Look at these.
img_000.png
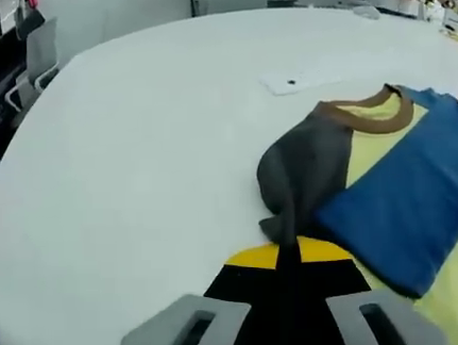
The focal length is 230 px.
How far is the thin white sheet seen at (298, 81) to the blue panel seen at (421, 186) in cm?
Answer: 19.2 cm
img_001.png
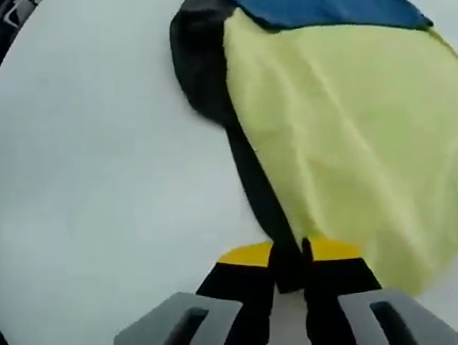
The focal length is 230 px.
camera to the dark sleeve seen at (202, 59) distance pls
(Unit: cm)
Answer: 16.3 cm
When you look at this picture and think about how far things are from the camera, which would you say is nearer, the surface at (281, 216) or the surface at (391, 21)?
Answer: The surface at (281, 216)
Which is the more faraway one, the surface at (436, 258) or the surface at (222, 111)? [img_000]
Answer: The surface at (222, 111)
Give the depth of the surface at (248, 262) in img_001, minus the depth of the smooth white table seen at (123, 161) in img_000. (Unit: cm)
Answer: -9.8 cm
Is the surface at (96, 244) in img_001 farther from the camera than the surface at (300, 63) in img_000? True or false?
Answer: False
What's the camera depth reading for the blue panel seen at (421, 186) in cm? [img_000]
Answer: 11.8 cm
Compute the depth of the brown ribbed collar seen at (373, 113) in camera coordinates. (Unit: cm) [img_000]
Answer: 18.3 cm
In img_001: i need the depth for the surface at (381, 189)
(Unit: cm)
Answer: 12.9 cm
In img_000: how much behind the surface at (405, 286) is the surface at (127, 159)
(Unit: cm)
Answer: 11.0 cm
